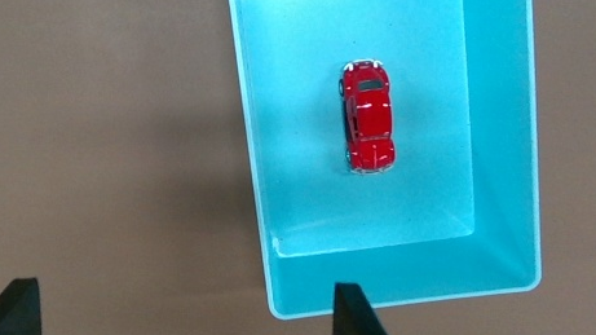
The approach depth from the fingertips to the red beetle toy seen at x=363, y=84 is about 324 millimetres.
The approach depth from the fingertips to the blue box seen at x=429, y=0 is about 344 millimetres.
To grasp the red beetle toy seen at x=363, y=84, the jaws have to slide right.
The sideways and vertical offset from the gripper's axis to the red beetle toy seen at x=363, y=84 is 148 millimetres right and 50 millimetres up.
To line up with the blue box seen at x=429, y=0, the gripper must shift right.
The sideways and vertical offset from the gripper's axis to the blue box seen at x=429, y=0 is 217 millimetres right and 132 millimetres up.
